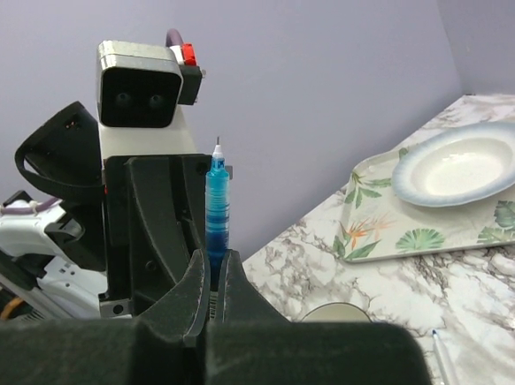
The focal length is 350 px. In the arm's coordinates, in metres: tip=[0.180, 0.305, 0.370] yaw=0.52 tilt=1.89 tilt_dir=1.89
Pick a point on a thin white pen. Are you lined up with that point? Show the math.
Thin white pen: pixel (446, 376)
Spot straight below the gripper: below the picture
Offset right in the picture ≈ 0.071 m
Offset up in the picture ≈ 0.132 m
Picture right, in the arm's axes = (cos(yaw), sin(yaw)) = (cos(0.52), sin(0.52)) = (0.868, 0.497)
Picture up, in the arm's axes = (-sin(yaw), cos(yaw)) = (-0.497, 0.868)
Move = offset right · picture right + offset up · picture up = 0.071 · (0.868, 0.497) + 0.132 · (-0.497, 0.868) = (-0.004, 0.150) m
New position = tip + move = (0.180, 0.305) + (-0.004, 0.150) = (0.176, 0.455) m
Length of the move = √((-0.004)² + 0.150²) = 0.150 m
Lined up (within 0.02 m)? 0.150 ≥ 0.02, so no
